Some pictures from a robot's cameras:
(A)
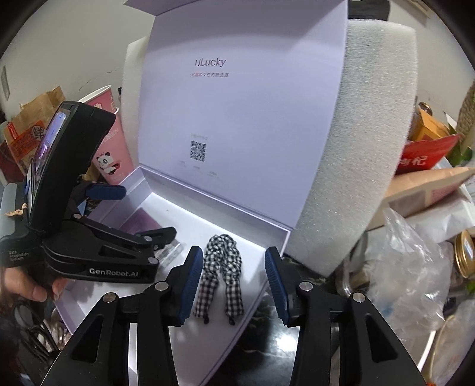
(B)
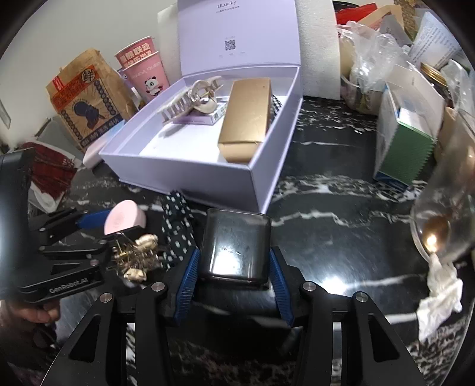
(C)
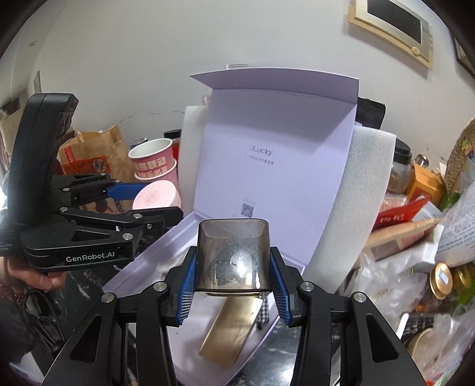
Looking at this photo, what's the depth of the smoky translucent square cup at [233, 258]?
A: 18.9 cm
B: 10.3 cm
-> B
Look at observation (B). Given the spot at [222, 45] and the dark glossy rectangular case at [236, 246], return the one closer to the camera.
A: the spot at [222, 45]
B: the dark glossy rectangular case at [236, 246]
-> B
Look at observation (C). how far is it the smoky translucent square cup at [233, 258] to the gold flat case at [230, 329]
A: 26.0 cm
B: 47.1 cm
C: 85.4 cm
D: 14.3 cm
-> D
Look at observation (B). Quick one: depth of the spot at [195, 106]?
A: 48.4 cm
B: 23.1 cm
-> B
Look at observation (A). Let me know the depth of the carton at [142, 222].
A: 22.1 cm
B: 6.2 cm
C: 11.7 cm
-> A
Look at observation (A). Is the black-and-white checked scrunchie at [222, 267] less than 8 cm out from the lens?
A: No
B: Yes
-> A
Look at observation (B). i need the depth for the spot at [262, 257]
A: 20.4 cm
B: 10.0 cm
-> B
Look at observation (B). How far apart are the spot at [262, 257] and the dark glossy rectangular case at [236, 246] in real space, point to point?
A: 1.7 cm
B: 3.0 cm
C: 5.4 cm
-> A
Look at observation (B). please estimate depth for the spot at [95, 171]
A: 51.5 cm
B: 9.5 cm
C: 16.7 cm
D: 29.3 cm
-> D
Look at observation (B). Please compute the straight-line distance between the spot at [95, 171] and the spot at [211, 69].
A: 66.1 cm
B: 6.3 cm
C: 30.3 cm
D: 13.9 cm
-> C
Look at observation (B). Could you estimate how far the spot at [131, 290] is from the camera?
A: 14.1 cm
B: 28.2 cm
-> A
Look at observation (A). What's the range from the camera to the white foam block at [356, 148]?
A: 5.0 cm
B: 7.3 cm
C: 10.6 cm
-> C
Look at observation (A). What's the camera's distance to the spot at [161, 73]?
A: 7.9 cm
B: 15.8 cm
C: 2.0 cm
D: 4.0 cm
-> B
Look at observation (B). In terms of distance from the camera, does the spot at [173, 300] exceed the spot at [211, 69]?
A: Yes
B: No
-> B
